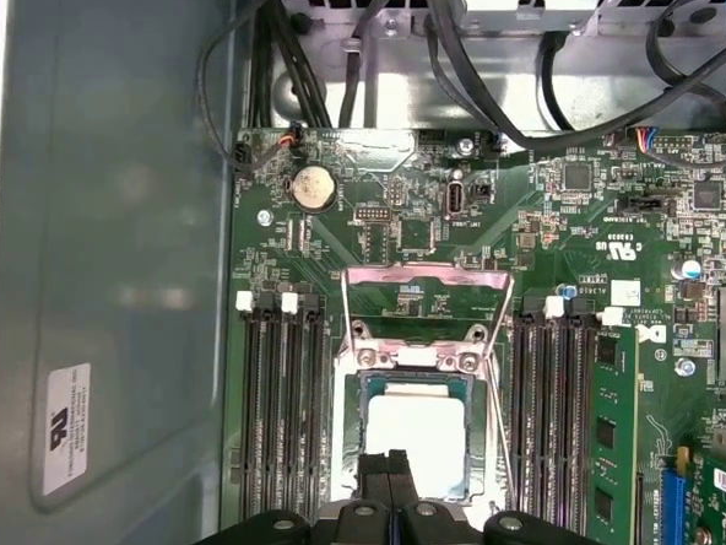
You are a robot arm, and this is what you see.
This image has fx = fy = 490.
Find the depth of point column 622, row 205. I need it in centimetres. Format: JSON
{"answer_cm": 22.4}
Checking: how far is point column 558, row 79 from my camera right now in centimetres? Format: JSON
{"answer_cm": 24.2}
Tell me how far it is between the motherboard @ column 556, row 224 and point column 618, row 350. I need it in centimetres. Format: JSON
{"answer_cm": 6.3}
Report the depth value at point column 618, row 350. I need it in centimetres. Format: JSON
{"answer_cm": 19.8}
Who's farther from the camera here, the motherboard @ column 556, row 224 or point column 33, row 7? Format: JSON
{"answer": "motherboard @ column 556, row 224"}
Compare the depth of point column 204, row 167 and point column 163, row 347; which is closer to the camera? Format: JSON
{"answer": "point column 163, row 347"}
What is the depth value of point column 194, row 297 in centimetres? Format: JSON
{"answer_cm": 20.1}
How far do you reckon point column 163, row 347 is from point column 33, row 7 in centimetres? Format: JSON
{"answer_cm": 11.0}
